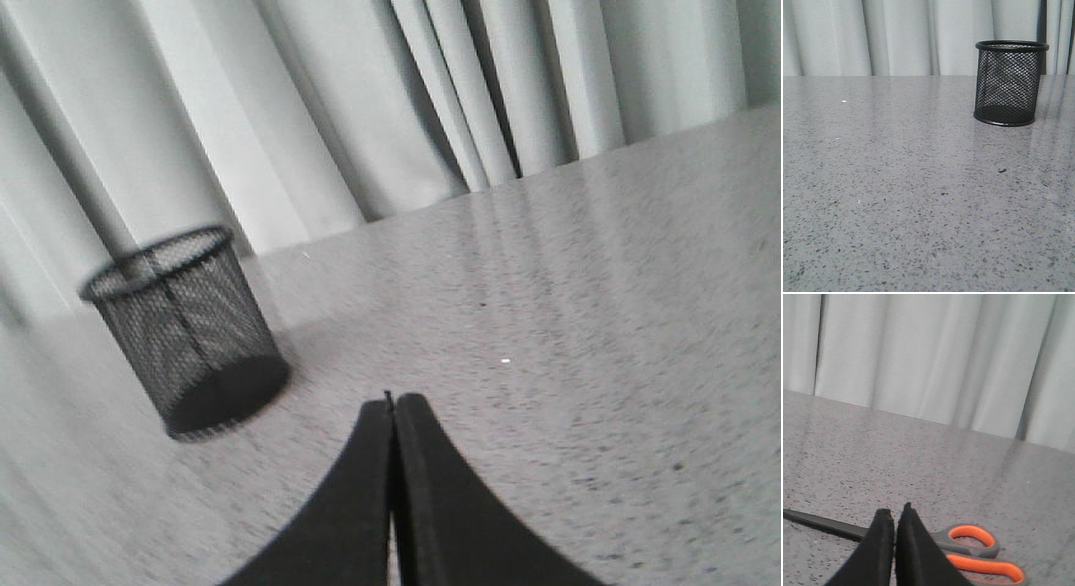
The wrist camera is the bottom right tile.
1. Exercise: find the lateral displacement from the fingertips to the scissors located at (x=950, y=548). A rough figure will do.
Right: 0.04 m
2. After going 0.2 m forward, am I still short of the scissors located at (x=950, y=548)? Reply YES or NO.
NO
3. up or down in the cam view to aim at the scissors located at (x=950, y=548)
Down
